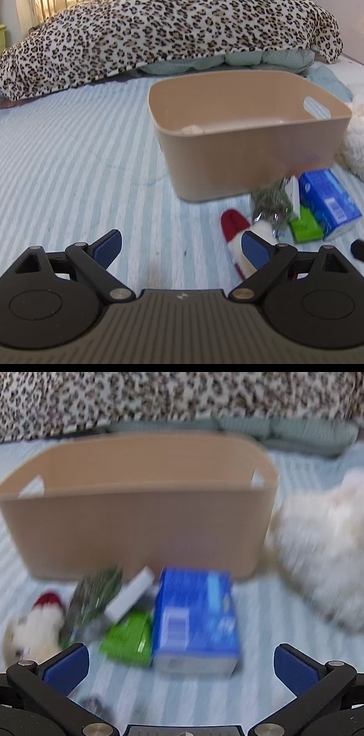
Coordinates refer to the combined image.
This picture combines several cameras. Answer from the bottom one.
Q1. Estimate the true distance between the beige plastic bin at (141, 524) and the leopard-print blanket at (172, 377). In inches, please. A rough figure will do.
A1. about 21 inches

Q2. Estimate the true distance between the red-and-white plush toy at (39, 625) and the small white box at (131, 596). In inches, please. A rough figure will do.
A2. about 3 inches

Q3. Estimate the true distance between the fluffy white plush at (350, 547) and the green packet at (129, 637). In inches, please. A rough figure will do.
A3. about 9 inches

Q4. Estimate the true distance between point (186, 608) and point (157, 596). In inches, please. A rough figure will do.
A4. about 1 inch

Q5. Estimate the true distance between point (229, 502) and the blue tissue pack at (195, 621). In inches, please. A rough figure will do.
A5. about 4 inches

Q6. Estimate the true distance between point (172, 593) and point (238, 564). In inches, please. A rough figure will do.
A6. about 3 inches

